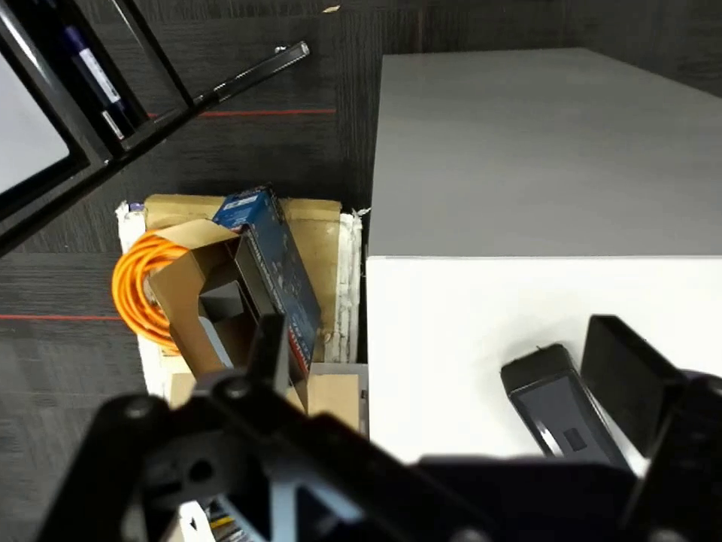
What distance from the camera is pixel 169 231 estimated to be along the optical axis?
35.80 inches

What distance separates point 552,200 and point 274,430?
39.2cm

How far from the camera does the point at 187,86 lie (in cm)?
127.7

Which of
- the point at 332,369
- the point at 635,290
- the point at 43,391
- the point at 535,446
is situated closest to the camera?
the point at 635,290

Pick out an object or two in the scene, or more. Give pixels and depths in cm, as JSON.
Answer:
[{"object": "black oblong duster", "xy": [555, 403], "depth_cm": 38.6}]

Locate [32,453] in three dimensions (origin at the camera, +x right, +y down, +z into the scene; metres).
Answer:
(-1.127, 0.627, 1.834)

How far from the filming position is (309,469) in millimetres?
86

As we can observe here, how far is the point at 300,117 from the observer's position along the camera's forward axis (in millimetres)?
1305

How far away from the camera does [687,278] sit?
0.36 metres

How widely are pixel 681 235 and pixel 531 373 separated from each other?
0.13 meters

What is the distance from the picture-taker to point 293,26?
122.1 cm

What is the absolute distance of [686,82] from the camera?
124.7 cm

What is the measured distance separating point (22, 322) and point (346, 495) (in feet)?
5.90

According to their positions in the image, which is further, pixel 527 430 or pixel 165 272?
pixel 165 272

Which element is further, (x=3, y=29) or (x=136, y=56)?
(x=136, y=56)

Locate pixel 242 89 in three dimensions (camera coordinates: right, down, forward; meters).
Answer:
(-0.260, -0.398, 1.197)

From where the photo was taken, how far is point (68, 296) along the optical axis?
1531mm

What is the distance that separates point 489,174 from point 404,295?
0.604 ft
